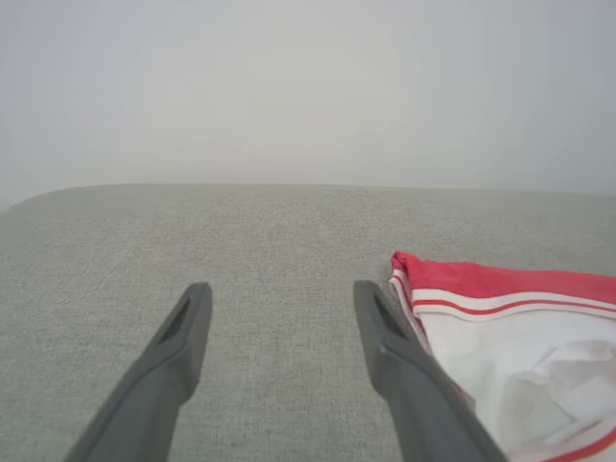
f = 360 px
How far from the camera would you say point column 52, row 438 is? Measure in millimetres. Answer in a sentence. Point column 52, row 438 lies at roughly 166mm from the camera.
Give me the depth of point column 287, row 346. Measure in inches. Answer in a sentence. Point column 287, row 346 lies at roughly 8.4in from the camera.
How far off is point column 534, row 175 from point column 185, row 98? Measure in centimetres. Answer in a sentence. Point column 534, row 175 lies at a distance from point column 185, row 98 of about 59.6cm.
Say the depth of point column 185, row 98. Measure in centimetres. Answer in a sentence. In this image, the depth of point column 185, row 98 is roughly 53.5cm.
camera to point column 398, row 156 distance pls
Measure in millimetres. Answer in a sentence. The camera sees point column 398, row 156 at a depth of 605mm.
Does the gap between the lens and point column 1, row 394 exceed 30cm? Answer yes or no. No
